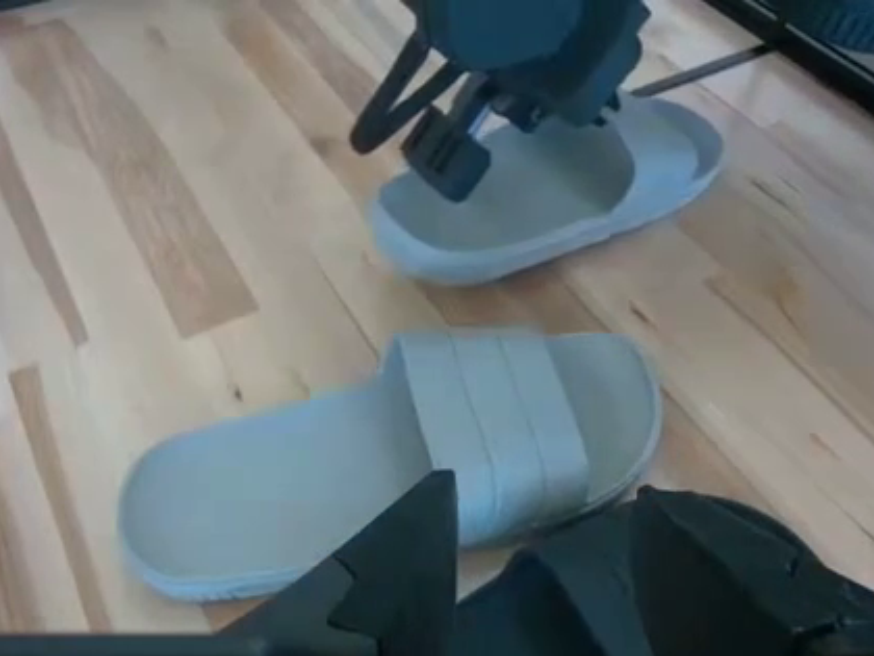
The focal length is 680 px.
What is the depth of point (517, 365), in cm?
31.0
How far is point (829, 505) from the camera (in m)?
0.340
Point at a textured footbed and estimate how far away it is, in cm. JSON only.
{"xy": [256, 490], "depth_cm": 30.2}
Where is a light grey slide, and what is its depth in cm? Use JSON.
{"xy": [521, 407], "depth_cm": 29.8}
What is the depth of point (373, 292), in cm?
40.4
